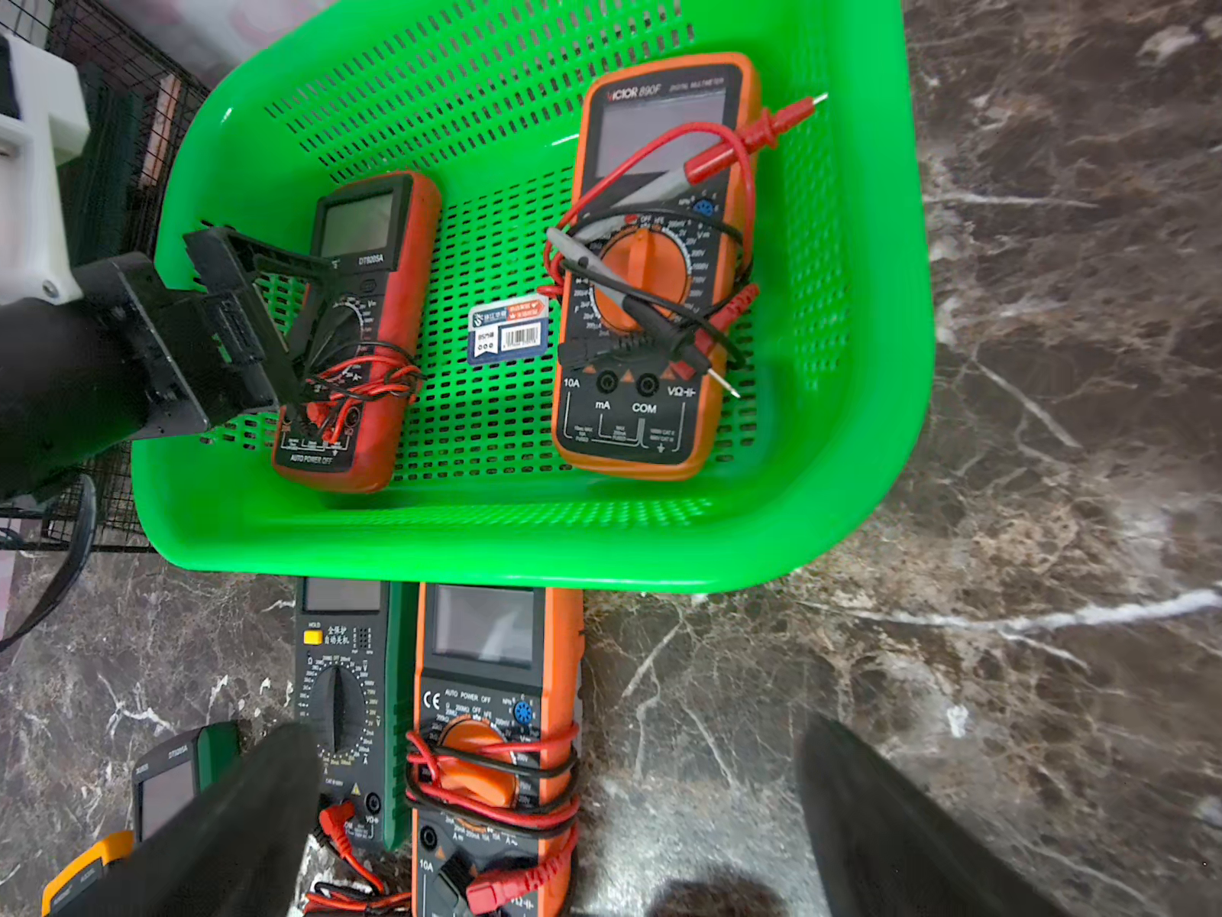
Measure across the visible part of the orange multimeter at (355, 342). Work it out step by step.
Physical span ≈ 18.5 cm
Edges: (335, 492), (378, 177)
Apparent span = sqrt((378 - 335)^2 + (492 - 177)^2) = 318 px
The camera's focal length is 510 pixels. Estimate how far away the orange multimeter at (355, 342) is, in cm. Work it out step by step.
Depth = focal length * physical span / apparent span = 510 * 18.5 / 318 = 29.7 cm
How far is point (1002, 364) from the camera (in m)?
0.21
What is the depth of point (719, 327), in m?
0.21
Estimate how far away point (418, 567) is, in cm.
19.6
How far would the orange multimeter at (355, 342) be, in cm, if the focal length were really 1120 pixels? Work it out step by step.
Depth = focal length * physical span / apparent span = 1120 * 18.5 / 318 = 65.2 cm
